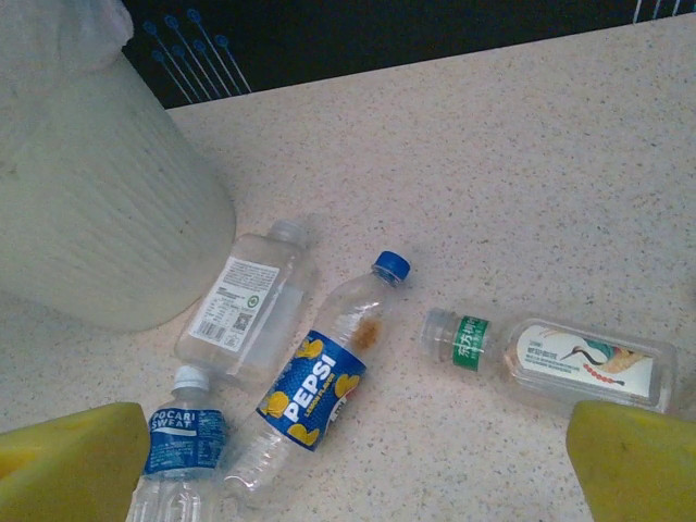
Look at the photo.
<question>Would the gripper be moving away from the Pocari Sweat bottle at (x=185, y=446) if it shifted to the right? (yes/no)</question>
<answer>Yes.</answer>
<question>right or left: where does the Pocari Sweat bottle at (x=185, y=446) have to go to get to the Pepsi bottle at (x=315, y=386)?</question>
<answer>Right.</answer>
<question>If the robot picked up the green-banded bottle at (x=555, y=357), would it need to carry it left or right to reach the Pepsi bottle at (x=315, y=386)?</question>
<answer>Left.</answer>
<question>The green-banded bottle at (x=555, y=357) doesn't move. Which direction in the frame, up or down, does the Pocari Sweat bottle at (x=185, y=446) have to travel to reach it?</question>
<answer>Up.</answer>
